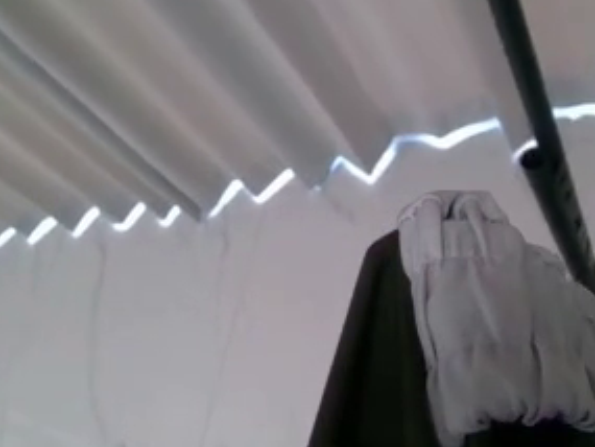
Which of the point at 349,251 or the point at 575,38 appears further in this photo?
the point at 349,251

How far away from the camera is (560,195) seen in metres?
0.612

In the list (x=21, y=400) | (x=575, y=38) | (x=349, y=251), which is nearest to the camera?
(x=575, y=38)

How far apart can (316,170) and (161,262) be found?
519mm

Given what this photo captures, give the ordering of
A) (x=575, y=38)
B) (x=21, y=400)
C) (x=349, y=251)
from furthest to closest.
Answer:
(x=21, y=400) > (x=349, y=251) > (x=575, y=38)

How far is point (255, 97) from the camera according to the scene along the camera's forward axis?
5.343ft

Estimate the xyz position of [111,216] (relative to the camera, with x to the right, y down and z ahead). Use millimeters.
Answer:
(-567, -17, 2163)

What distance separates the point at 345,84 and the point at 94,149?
73.5 cm

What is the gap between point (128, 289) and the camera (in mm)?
1966

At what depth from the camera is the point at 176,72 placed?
5.242 ft

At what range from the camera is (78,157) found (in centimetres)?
196.9

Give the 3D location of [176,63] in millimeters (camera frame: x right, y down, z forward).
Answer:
(-266, -354, 1577)

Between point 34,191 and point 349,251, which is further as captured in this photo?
point 34,191

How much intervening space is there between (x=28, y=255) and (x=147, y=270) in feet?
1.792

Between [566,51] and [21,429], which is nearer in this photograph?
[566,51]

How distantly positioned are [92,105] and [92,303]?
612 mm

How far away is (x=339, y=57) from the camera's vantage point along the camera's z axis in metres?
1.543

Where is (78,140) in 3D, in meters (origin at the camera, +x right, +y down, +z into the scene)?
(-0.582, -0.217, 1.899)

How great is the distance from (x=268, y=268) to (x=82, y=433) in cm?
64.1

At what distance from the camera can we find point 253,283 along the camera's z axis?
1752mm

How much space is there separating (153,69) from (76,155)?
1.579 feet

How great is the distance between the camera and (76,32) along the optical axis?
1533 mm

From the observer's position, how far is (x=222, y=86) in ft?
5.284
